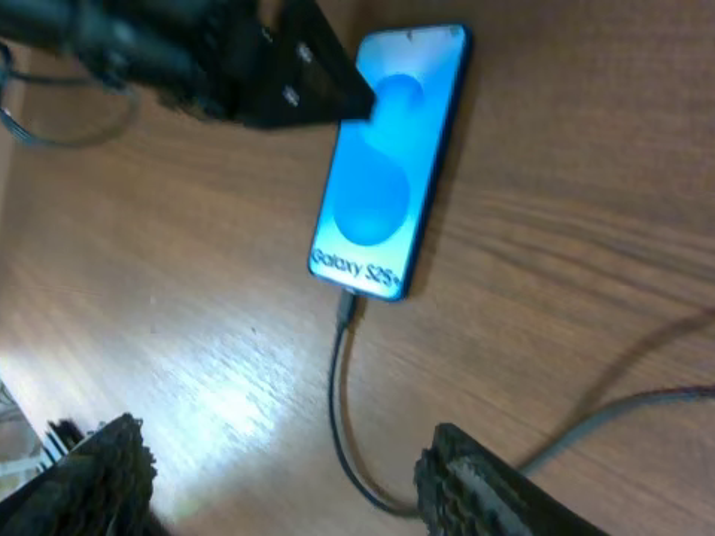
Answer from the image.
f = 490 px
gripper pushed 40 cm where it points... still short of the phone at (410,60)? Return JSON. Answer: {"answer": false}
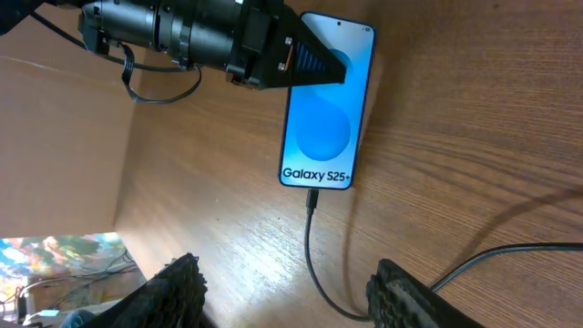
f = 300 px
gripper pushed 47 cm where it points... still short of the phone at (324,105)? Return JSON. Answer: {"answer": false}
